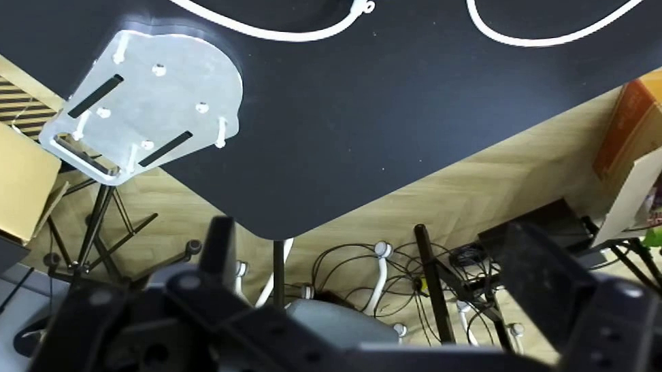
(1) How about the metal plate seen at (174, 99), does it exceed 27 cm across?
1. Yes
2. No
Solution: 2
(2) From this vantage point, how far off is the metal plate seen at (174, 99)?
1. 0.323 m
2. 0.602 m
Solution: 2
